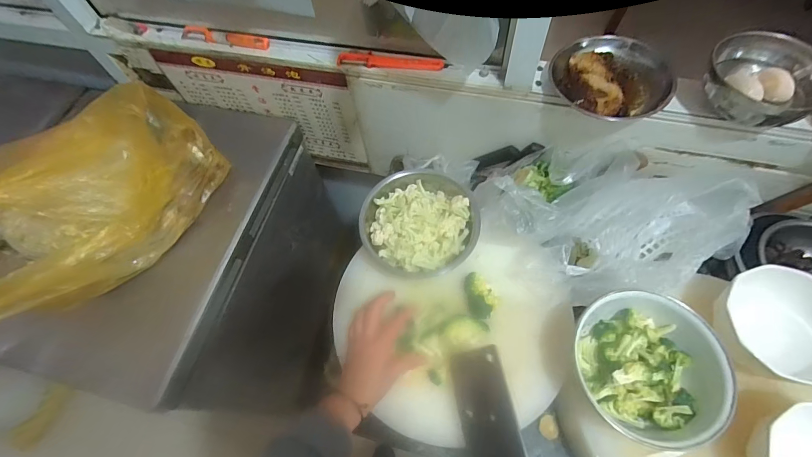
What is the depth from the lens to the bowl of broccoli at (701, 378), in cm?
51.3
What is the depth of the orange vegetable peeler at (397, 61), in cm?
67.5
